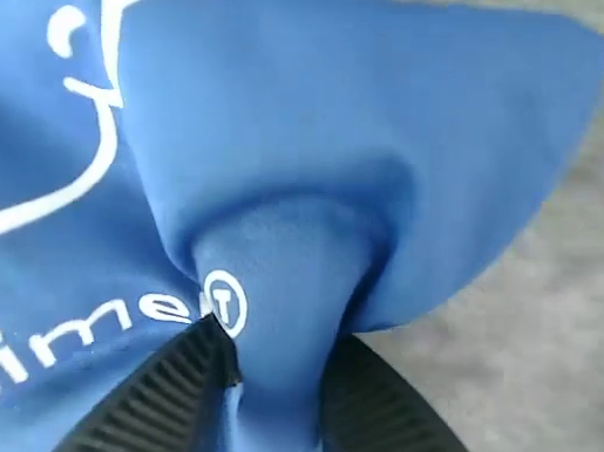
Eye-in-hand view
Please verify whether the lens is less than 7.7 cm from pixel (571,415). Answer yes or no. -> No
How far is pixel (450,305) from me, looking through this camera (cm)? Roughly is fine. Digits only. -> 15
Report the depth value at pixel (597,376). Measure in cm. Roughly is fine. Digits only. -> 16
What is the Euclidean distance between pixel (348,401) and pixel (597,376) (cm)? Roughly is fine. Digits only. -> 10
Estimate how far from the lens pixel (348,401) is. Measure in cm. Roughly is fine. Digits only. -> 10
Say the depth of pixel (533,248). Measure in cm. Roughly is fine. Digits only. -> 14
